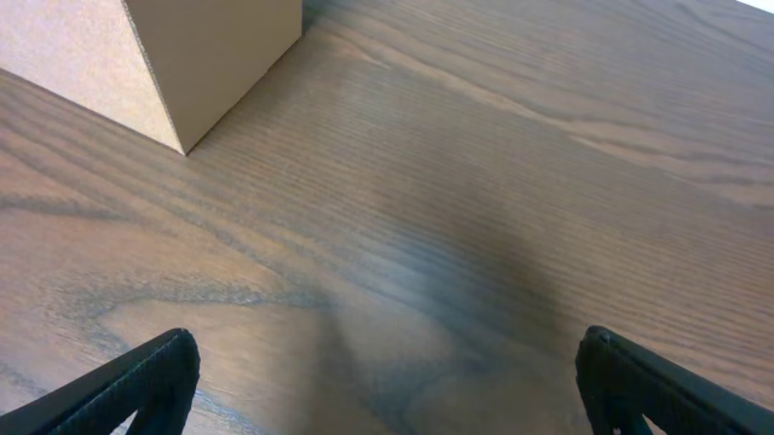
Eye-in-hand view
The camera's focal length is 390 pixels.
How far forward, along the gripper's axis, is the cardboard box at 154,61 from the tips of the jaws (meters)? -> about 0.113 m
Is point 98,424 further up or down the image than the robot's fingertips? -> down
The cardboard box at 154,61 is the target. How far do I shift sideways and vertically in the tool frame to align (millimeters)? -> 102 mm left, 62 mm up
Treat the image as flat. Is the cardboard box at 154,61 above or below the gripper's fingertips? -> above
